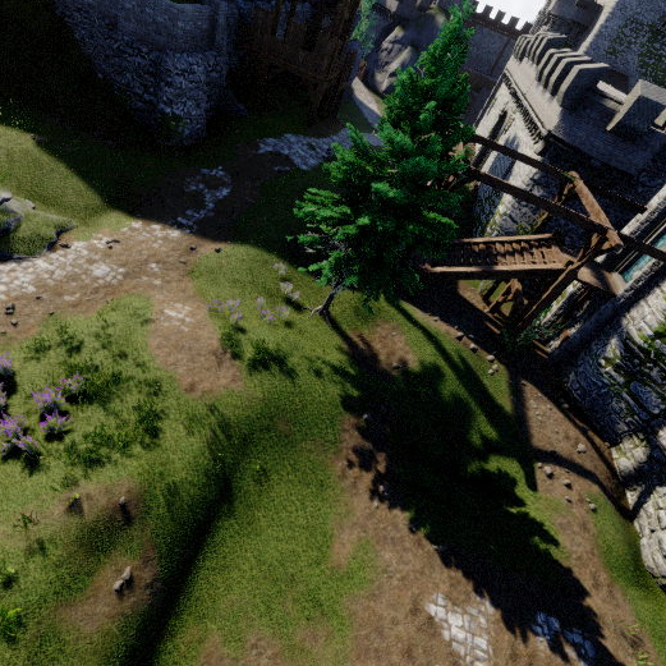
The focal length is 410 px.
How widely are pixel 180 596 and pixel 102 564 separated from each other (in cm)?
203

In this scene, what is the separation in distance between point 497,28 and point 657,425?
207 ft

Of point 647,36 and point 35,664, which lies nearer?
point 35,664

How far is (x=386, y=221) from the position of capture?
40.1 feet

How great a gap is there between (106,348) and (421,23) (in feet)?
203

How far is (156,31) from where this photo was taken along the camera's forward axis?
63.9ft

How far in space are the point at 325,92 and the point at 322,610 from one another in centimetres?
2888

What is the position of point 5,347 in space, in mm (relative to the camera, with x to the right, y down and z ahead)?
(-10491, 432, 12436)

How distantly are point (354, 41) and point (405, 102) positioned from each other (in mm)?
37217

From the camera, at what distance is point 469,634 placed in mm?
11361

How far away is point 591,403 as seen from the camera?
19055mm

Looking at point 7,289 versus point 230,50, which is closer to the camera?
point 7,289

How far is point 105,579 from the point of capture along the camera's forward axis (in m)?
8.68

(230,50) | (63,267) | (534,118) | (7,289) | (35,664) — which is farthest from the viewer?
(534,118)

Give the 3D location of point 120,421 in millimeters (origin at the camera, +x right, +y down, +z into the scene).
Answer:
(-5928, 2427, 11081)

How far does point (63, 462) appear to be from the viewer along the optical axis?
9515mm

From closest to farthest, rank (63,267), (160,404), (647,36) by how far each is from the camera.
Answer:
(160,404)
(63,267)
(647,36)

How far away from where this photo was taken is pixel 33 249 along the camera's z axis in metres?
15.4

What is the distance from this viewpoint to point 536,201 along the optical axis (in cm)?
1554

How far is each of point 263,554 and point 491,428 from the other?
1006 cm

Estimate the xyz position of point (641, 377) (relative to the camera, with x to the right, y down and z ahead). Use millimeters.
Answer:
(12303, 1749, 17378)

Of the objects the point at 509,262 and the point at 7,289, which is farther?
the point at 509,262

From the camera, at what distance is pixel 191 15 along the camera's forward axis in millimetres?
19501
